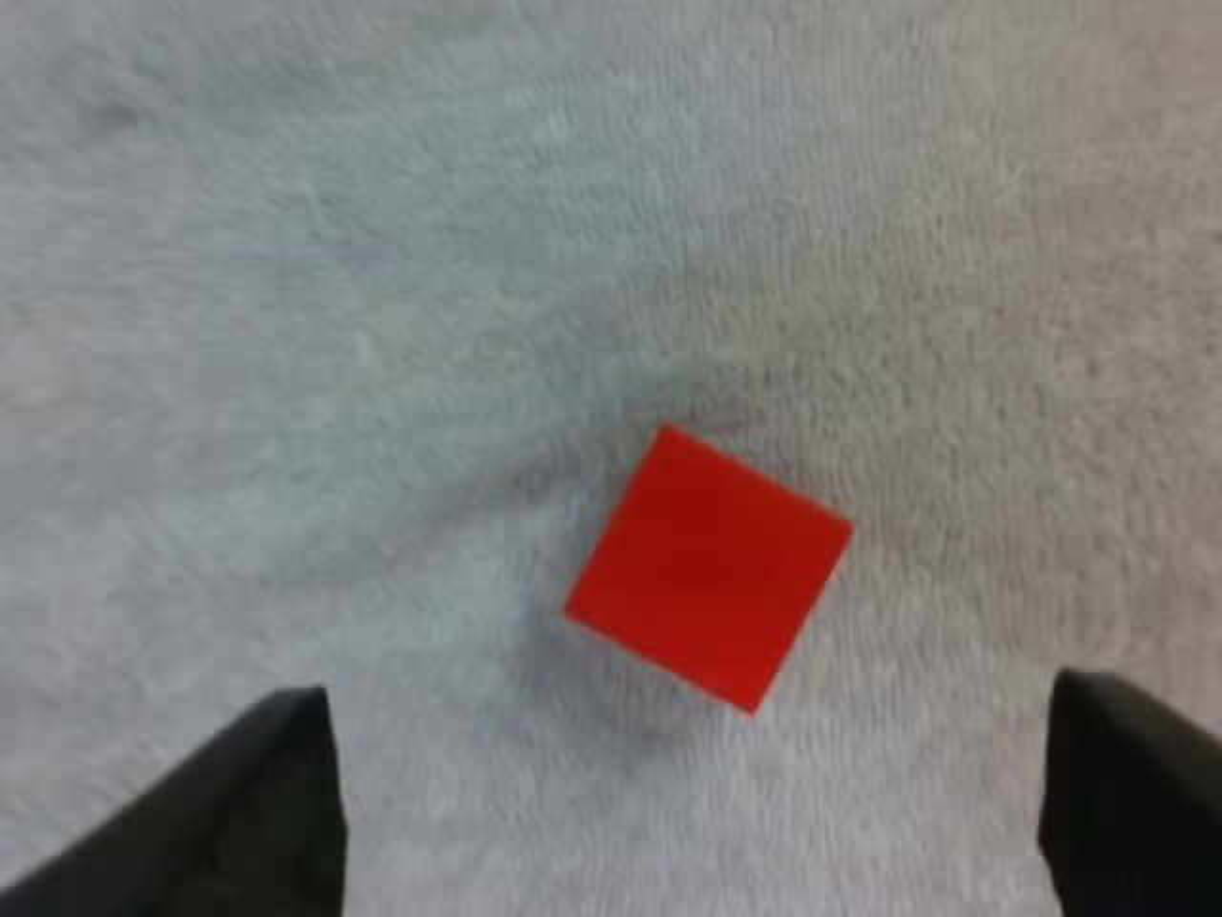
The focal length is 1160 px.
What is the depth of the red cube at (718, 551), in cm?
20.4
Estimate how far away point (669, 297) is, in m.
0.244
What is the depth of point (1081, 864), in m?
0.100
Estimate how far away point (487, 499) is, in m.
0.244
